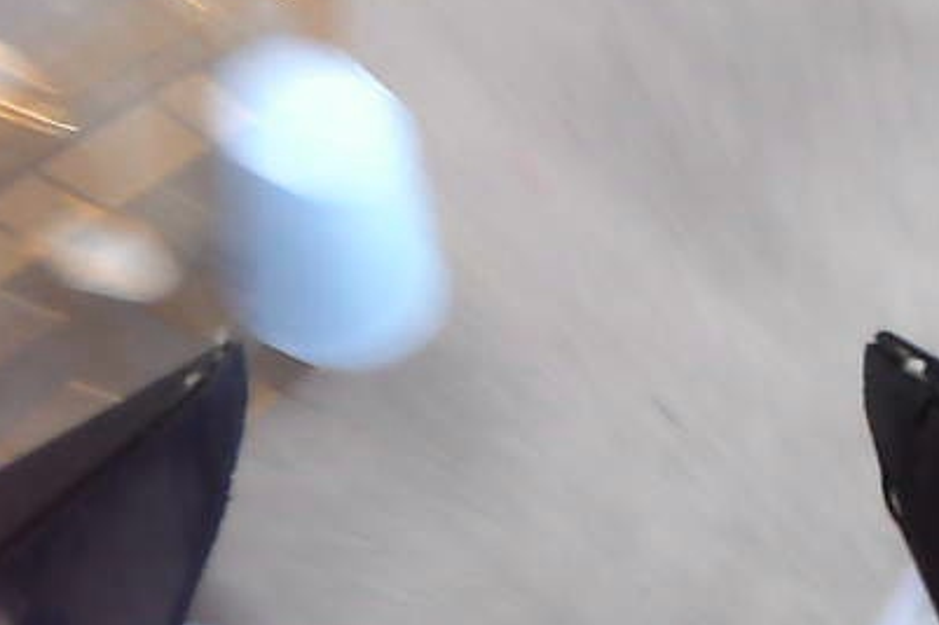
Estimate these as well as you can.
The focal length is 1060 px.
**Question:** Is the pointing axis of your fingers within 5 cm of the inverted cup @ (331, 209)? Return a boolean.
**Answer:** False

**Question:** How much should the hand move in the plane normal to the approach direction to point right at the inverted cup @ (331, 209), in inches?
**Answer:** 3.0 in to the left, then 2.9 in down

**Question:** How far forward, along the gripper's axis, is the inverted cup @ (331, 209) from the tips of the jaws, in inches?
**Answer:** About 8.7 in

